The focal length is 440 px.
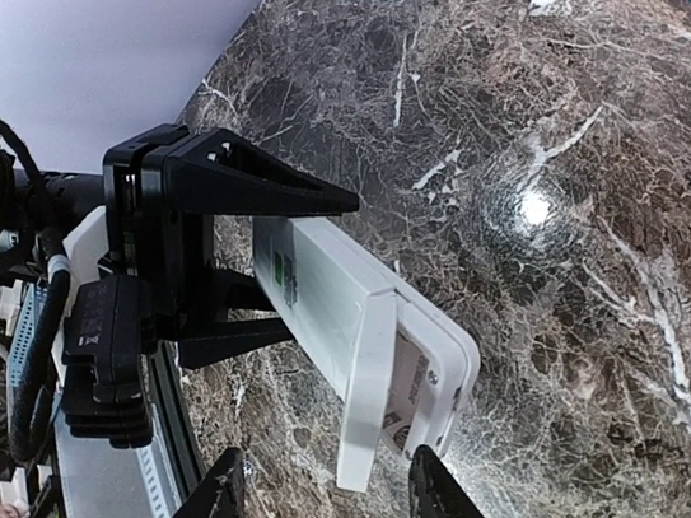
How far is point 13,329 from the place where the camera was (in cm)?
108.2

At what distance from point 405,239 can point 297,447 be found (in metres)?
0.163

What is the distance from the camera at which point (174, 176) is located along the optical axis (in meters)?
0.149

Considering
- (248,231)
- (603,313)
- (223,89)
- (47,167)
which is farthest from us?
(47,167)

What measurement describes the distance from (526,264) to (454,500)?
0.172 m

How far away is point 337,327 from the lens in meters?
0.153

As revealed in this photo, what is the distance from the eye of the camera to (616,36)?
0.202m

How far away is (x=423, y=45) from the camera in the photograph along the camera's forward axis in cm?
30.3

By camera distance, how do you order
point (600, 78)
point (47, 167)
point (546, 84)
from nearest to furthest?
point (600, 78)
point (546, 84)
point (47, 167)

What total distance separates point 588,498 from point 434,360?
5.42 inches

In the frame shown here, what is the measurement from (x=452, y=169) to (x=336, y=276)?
14.9cm

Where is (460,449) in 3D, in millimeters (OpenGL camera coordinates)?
(63, -103, -216)

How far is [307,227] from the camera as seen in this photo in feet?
0.543

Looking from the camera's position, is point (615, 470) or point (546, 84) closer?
point (615, 470)

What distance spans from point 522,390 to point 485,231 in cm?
9.0

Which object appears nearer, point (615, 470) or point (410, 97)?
point (615, 470)

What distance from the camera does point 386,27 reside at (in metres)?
0.334

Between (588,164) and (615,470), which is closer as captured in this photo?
(615,470)

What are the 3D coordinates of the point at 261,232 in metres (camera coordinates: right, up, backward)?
(-0.039, 0.012, -0.199)

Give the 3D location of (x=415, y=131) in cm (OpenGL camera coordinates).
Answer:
(4.9, 8.7, -28.9)

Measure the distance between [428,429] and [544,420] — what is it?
10.9 cm

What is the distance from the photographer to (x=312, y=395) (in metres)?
0.294

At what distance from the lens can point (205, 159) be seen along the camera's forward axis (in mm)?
157
